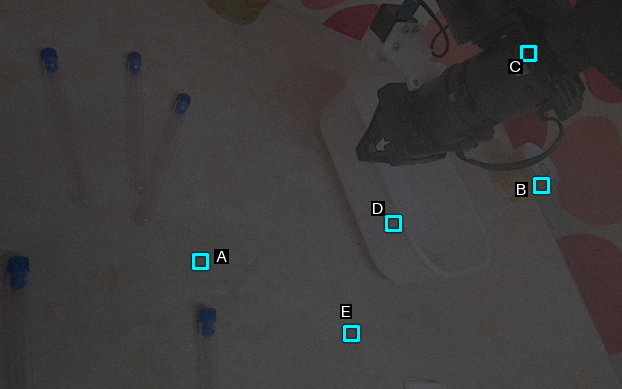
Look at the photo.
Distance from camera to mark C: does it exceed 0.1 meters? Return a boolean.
True
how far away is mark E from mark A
Roughly 0.173 meters.
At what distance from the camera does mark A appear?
Roughly 0.426 meters.
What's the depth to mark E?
Roughly 0.497 meters.
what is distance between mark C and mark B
Roughly 0.508 meters.
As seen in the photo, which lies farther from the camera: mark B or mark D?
Mark B.
